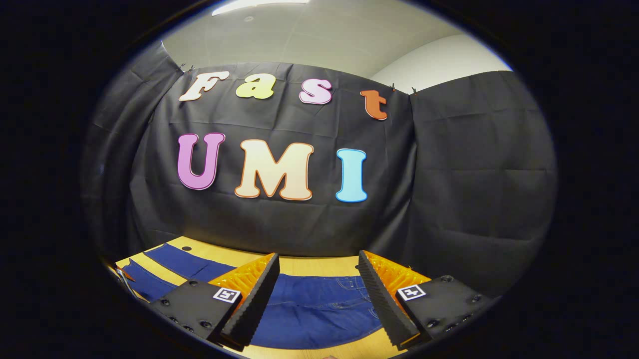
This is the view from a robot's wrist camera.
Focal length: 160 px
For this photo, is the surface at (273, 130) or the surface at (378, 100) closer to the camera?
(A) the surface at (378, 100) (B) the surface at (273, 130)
B
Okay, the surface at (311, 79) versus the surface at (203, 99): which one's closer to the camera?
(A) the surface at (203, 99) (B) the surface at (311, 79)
A
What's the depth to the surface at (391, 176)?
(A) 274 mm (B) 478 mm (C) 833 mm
C
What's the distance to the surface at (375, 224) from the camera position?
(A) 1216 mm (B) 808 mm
B
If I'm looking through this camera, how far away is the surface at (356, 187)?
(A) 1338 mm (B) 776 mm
B
